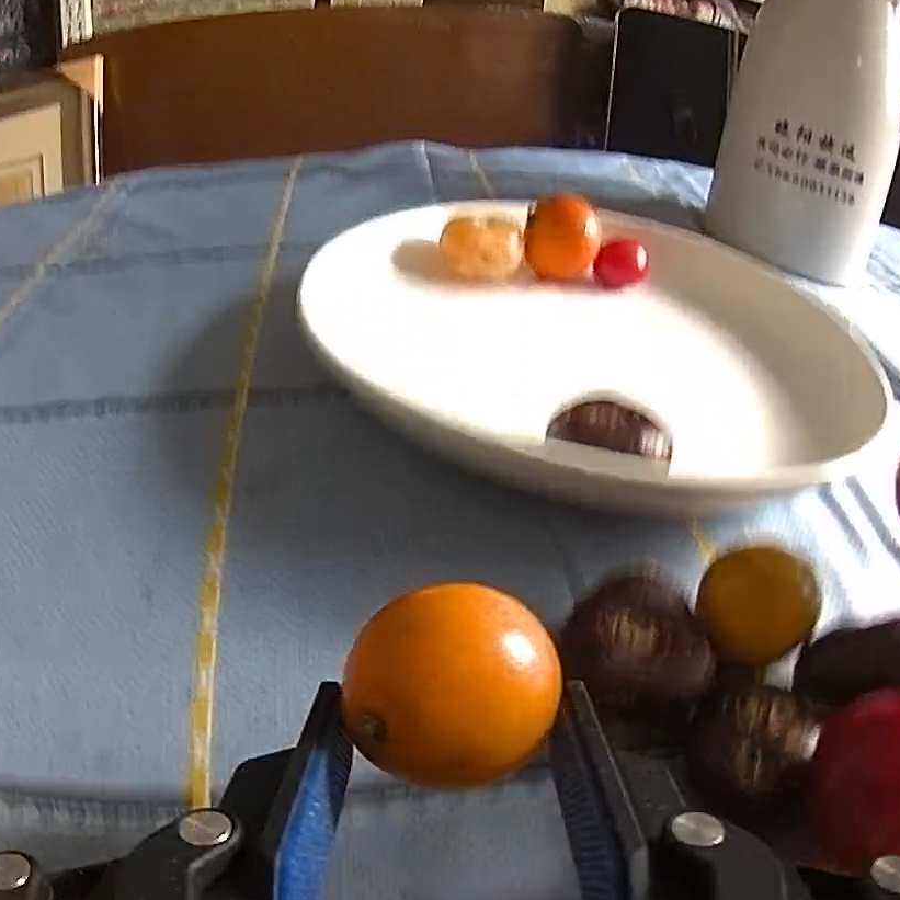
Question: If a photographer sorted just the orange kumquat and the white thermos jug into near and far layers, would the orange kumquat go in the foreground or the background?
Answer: the foreground

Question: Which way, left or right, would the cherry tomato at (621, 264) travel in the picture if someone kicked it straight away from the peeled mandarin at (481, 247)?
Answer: right

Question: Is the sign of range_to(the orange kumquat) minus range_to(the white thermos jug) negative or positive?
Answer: negative

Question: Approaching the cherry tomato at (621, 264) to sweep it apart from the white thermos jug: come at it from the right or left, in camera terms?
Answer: right

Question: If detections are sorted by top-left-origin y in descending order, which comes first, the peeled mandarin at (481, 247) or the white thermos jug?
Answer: the peeled mandarin

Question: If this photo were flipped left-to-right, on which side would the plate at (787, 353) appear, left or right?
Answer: left

